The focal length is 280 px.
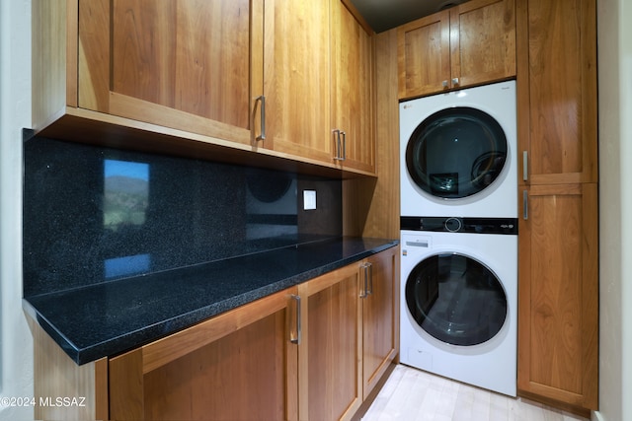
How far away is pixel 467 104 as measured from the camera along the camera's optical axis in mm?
1661

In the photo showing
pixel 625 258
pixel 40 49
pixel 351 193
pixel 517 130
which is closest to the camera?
pixel 40 49

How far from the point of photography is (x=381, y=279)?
1.62 m

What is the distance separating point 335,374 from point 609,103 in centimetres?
171

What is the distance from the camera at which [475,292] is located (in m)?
1.64

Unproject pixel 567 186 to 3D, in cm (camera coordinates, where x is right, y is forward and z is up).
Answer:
(130, 144, 12)

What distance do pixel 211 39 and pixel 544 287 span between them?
1931 millimetres

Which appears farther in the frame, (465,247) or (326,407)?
(465,247)

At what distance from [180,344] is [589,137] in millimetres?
1949

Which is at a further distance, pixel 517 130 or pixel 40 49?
pixel 517 130

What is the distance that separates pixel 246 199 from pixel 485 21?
5.62 feet

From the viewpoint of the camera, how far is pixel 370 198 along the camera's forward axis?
2035 millimetres

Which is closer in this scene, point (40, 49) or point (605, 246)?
point (40, 49)

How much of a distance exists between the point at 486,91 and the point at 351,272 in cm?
133

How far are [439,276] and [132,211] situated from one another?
65.9 inches

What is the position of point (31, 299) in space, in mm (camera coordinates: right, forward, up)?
(-800, 779, -250)

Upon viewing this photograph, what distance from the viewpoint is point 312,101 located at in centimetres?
132

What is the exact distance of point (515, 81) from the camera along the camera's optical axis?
1550 millimetres

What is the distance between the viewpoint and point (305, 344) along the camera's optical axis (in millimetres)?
1006

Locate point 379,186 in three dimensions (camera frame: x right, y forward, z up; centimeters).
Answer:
(45, 198, 17)

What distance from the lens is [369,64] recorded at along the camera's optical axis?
1.88m

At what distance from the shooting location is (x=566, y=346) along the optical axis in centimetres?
146

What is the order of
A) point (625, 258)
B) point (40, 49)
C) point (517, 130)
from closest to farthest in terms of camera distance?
point (40, 49) → point (625, 258) → point (517, 130)
